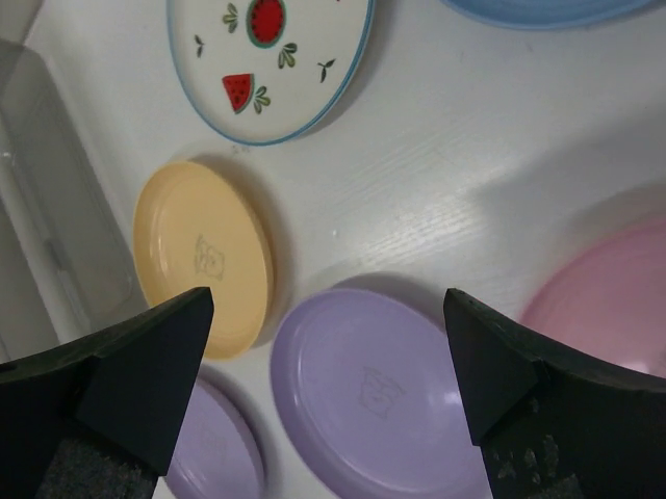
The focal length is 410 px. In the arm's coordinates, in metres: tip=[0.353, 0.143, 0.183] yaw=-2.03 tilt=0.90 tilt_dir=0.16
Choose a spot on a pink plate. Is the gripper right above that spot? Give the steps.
Pink plate: at (602, 306)
Going straight down, the gripper lands at: (468, 243)
Gap right in the image ≈ 0.078 m
Gap up in the image ≈ -0.029 m
Image right, in the arm's axes = (cos(yaw), sin(yaw)) = (cos(-2.03), sin(-2.03)) = (-0.443, -0.896)
Image up, in the arm's axes = (-sin(yaw), cos(yaw)) = (0.896, -0.443)
Move = gap right × image right + gap up × image up = 0.078 × (-0.443, -0.896) + (-0.029) × (0.896, -0.443) = (-0.061, -0.057) m
New position = tip + move = (0.353, 0.143) + (-0.061, -0.057) = (0.292, 0.086) m
Length of the move = √((-0.061)² + (-0.057)²) = 0.083 m
Lined up (within 0.02 m)? 0.083 ≥ 0.02, so no
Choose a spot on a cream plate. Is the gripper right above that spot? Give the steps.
Cream plate: at (200, 236)
Going straight down, the gripper lands at: (468, 243)
Gap right in the image ≈ -0.271 m
Gap up in the image ≈ -0.019 m
Image right, in the arm's axes = (cos(yaw), sin(yaw)) = (cos(-2.03), sin(-2.03)) = (-0.443, -0.896)
Image up, in the arm's axes = (-sin(yaw), cos(yaw)) = (0.896, -0.443)
Move = gap right × image right + gap up × image up = -0.271 × (-0.443, -0.896) + (-0.019) × (0.896, -0.443) = (0.103, 0.251) m
New position = tip + move = (0.353, 0.143) + (0.103, 0.251) = (0.456, 0.394) m
Length of the move = √(0.103² + 0.251²) = 0.271 m
Lined up (within 0.02 m)? 0.271 ≥ 0.02, so no
